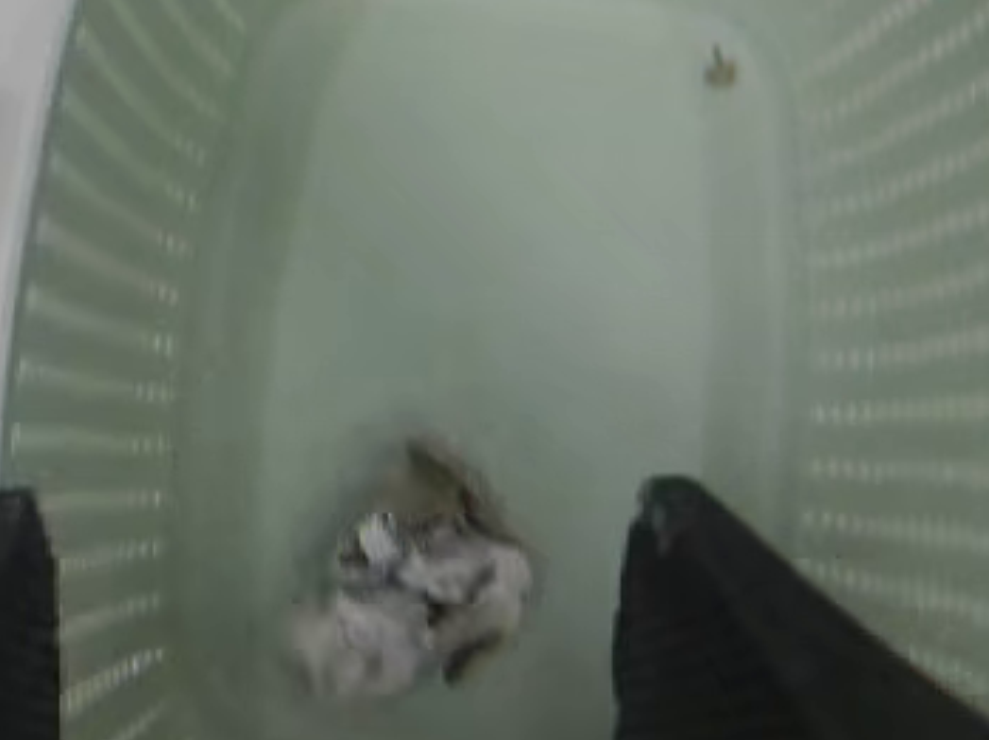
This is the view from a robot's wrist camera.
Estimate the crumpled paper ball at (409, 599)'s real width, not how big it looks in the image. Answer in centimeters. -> Around 3.7 cm, I'd say.
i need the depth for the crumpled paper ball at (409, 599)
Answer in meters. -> 0.282 m from the camera.
